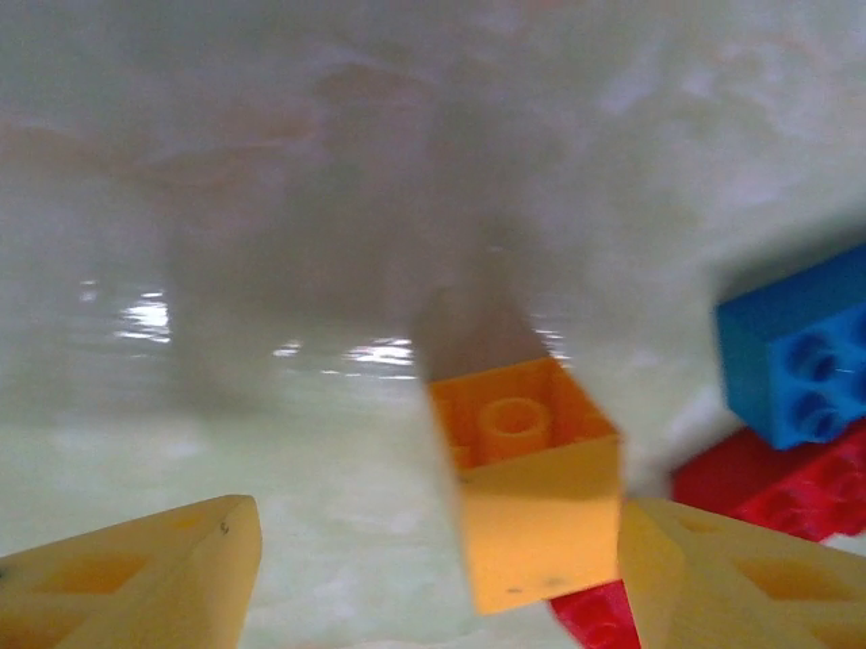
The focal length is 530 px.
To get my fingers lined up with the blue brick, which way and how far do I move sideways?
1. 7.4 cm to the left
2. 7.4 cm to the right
2. 7.4 cm to the right

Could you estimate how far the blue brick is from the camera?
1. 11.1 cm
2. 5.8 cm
1. 11.1 cm

